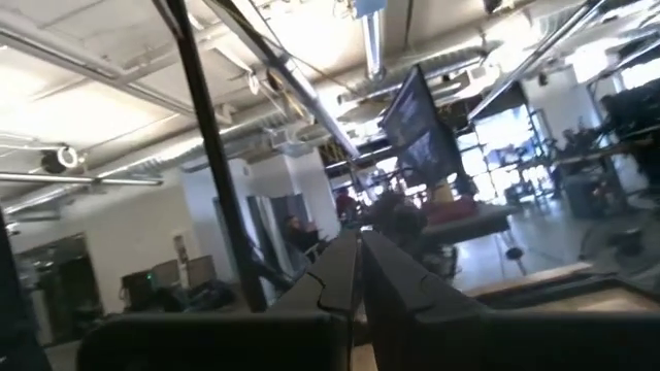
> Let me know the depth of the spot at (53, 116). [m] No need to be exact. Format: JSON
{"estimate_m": 3.52}
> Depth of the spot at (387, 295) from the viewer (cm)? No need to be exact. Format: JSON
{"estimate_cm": 8}
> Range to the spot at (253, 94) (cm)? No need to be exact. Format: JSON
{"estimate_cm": 438}
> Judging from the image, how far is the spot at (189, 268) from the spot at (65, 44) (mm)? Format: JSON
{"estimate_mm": 3062}
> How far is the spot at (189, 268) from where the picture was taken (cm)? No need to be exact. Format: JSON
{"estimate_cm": 468}
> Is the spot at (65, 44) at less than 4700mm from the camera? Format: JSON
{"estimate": true}
